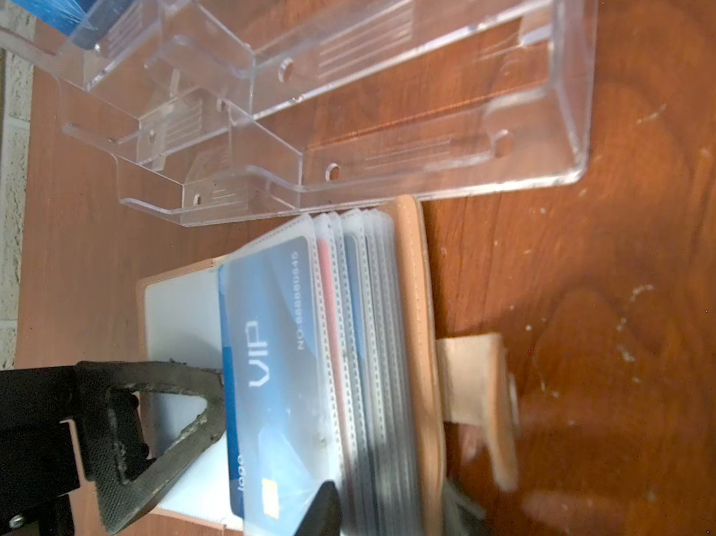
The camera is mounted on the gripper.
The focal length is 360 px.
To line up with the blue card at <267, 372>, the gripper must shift left.
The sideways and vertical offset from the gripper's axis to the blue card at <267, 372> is 0.036 m to the left and 0.026 m up.
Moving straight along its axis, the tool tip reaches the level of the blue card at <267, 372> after 0.018 m.
